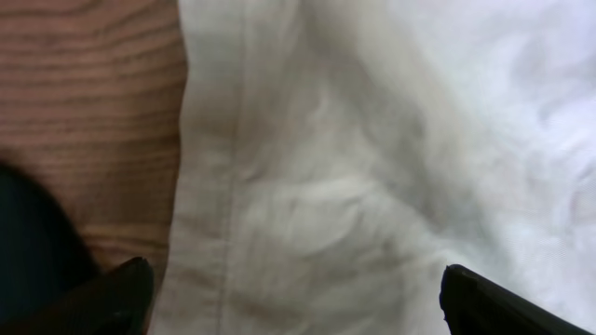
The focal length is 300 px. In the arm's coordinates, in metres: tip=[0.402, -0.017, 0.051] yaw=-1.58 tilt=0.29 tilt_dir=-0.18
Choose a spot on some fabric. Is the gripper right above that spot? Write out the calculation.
Fabric: pixel (387, 121)
Where the gripper would land: (291, 216)
Gap right in the picture ≈ 0.046 m
Gap up in the picture ≈ 0.047 m
Picture right, in the arm's axes = (cos(yaw), sin(yaw)) = (cos(-1.58), sin(-1.58)) = (-0.009, -1.000)
Picture up, in the arm's axes = (-sin(yaw), cos(yaw)) = (1.000, -0.009)
Move = gap right * picture right + gap up * picture up = 0.046 * (-0.009, -1.000) + 0.047 * (1.000, -0.009) = (0.047, -0.046) m
New position = tip + move = (0.402, -0.017) + (0.047, -0.046) = (0.449, -0.063) m
Length of the move = sqrt(0.047^2 + (-0.046)^2) = 0.066 m
Lined up (within 0.02 m)? 0.066 >= 0.02, so no
